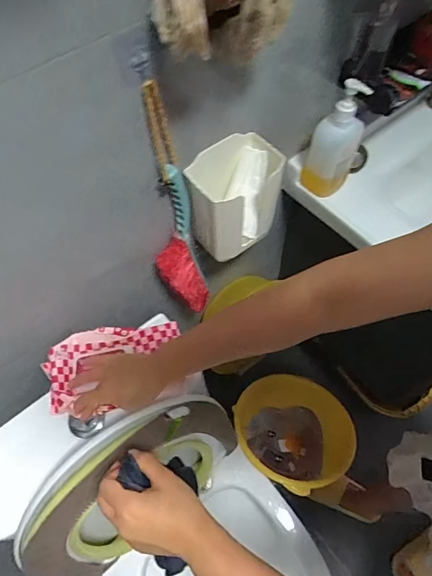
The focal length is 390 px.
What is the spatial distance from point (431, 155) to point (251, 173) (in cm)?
54.9

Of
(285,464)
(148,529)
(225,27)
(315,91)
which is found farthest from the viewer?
(285,464)

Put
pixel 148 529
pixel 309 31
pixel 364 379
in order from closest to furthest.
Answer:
pixel 148 529, pixel 309 31, pixel 364 379

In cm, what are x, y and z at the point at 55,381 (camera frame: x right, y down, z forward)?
(-23.7, 13.9, 57.2)

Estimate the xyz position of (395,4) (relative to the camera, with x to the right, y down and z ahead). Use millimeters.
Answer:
(290, -458, 626)

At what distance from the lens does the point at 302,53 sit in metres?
0.63

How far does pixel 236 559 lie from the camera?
1.142ft

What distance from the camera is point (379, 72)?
737mm

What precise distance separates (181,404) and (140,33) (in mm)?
461

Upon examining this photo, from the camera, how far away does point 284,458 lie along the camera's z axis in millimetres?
998

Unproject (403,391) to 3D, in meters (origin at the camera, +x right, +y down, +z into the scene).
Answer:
(0.555, 0.307, 1.145)

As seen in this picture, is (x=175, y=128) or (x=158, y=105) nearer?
(x=158, y=105)

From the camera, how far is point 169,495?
15.00 inches

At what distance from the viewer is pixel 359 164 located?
77.8cm

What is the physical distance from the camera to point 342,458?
3.241 feet

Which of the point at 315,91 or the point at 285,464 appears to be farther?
the point at 285,464

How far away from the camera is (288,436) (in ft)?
3.40

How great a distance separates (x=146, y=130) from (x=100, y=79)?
3.41 inches

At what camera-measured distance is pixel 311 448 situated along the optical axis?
1018mm

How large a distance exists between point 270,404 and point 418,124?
802 mm

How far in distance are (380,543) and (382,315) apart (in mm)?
1087

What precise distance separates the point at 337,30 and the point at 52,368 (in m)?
0.69

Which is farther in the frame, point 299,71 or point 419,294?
point 299,71
